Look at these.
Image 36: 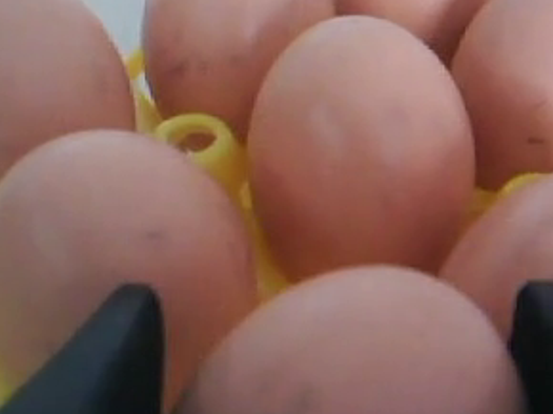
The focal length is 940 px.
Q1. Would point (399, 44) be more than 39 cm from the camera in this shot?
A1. no

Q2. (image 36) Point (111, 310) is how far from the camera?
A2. 11.2 cm

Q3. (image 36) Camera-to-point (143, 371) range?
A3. 11.0 cm

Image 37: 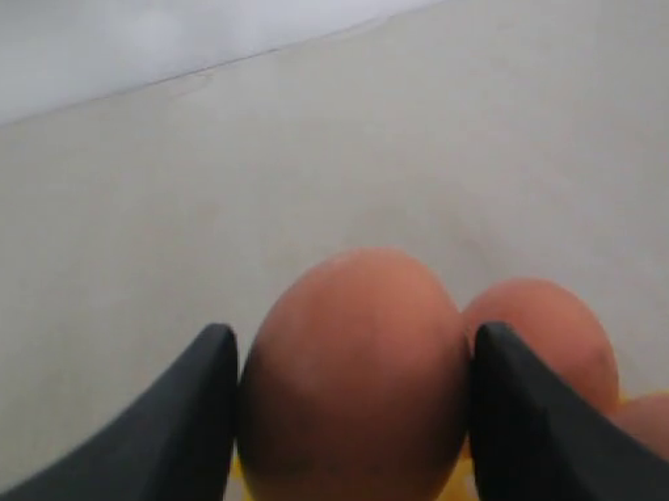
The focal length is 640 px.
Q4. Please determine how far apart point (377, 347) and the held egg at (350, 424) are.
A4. 1.2 cm

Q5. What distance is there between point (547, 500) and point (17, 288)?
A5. 34.1 cm

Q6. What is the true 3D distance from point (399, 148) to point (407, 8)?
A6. 29.3 cm

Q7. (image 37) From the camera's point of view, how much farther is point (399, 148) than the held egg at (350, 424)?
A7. 29.5 cm

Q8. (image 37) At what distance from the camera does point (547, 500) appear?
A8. 8.2 cm

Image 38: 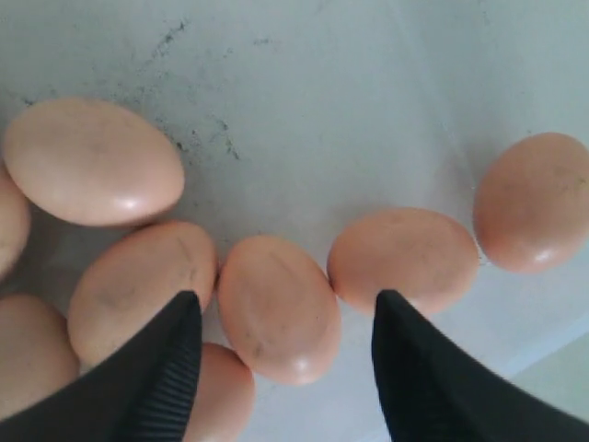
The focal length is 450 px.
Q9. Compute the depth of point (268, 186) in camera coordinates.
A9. 19.3 cm

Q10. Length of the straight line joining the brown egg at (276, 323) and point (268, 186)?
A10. 6.1 cm

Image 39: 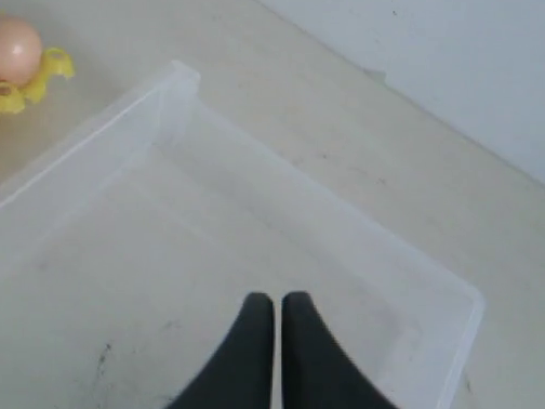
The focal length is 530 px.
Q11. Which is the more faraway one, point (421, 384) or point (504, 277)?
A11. point (504, 277)

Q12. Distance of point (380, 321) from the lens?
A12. 35.4 cm

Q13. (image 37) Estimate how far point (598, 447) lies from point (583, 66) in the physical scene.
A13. 41.5 cm

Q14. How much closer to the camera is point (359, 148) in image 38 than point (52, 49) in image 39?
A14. 17.8 cm

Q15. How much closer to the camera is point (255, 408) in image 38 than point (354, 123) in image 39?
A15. 26.2 cm

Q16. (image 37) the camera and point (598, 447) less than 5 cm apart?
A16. no

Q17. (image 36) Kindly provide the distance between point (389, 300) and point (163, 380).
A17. 3.4 cm

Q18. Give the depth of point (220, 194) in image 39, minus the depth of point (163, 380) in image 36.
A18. 25.7 cm

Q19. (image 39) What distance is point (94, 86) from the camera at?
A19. 40.5 cm

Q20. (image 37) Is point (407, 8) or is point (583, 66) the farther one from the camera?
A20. point (407, 8)

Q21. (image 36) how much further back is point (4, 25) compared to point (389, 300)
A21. 6.7 cm

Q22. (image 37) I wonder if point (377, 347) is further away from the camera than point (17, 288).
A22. no

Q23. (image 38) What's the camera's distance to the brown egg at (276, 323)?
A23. 15.7 cm

